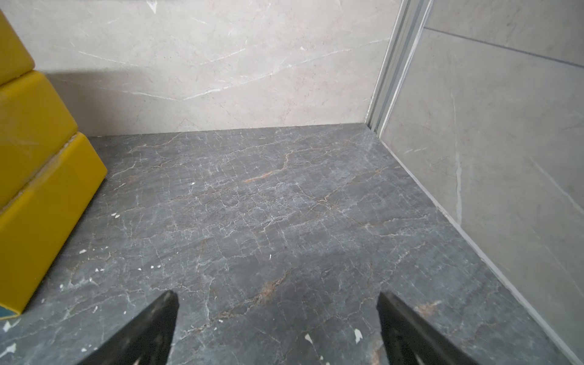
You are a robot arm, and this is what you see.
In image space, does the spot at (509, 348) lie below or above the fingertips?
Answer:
below
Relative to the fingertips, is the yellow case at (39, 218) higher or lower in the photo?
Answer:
higher
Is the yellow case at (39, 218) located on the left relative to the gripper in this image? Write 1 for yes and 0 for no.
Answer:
1
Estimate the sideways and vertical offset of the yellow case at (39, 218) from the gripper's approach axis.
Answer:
left 10.3 in / down 1.7 in
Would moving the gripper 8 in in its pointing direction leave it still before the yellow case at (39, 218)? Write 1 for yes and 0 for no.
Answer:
0
